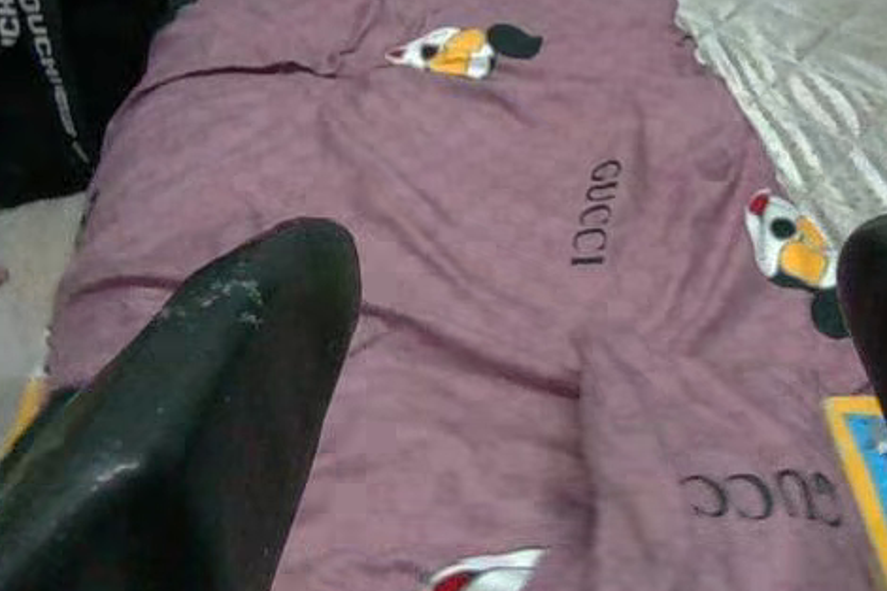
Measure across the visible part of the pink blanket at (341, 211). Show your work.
Actual size ~ 48.5 cm
Edges: (89, 211), (797, 211)
Size in pixels = 797 - 89 = 708 px
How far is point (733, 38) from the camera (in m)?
0.76
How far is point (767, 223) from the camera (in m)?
0.53
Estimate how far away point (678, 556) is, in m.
0.29
